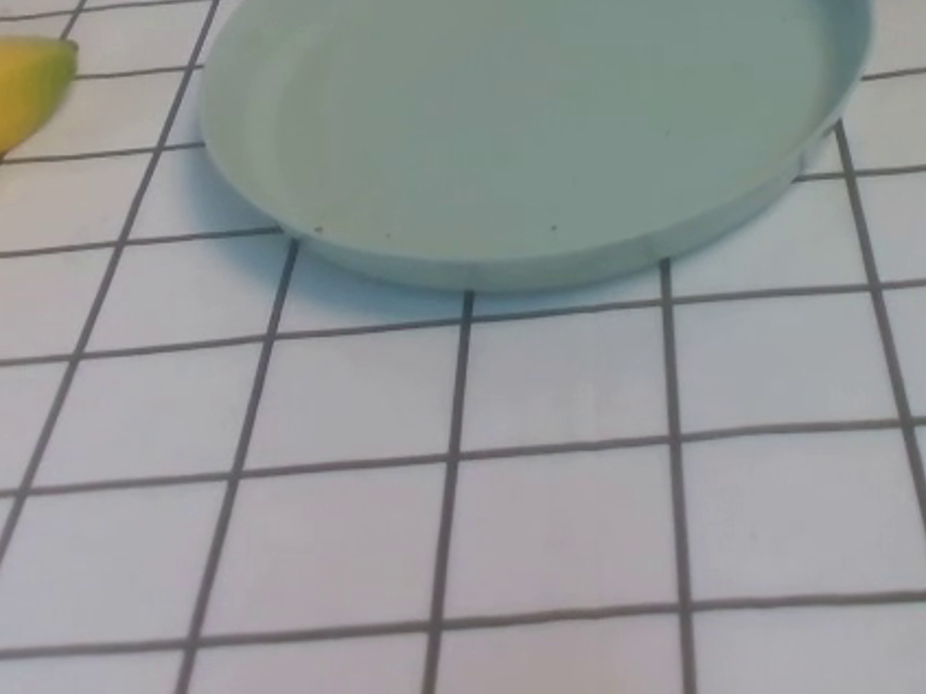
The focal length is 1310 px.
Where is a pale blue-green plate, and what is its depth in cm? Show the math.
Location: (530, 79)
Edges: (204, 134), (871, 23)
Span in the image = √((871 - 204)² + (134 - 23)²) = 676 px
Real span ≈ 18.2 cm
Depth = focal length · real span / span in the image = 1310 · 18.2 / 676 = 35.3 cm
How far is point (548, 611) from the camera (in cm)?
25.4
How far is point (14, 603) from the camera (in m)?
0.270
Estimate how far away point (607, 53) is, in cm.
38.5
